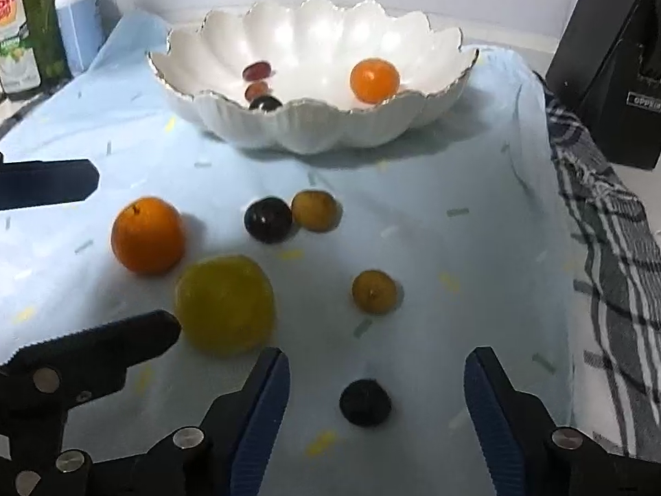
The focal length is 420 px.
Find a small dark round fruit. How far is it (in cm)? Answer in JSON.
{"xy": [269, 220], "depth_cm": 23.5}
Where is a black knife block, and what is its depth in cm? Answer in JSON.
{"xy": [594, 74], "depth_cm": 33.1}
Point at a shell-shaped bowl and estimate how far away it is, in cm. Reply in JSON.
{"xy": [311, 43], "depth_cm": 42.5}
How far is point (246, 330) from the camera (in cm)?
17.2
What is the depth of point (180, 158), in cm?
29.7
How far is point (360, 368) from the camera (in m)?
0.189
